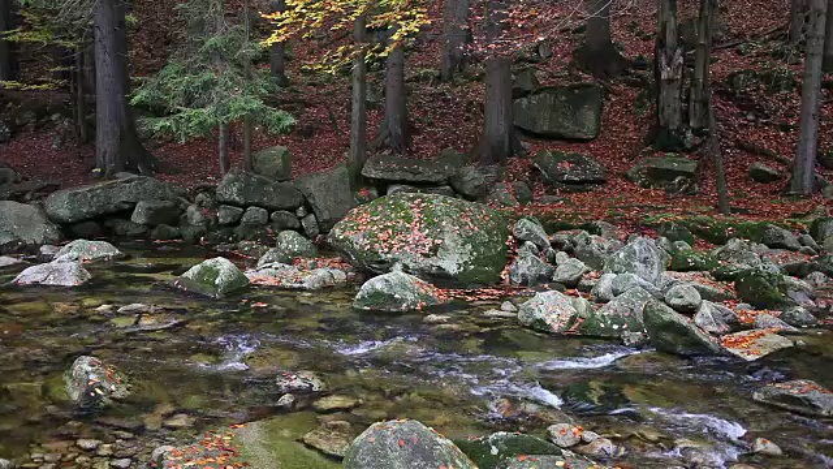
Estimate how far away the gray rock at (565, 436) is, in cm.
575.4
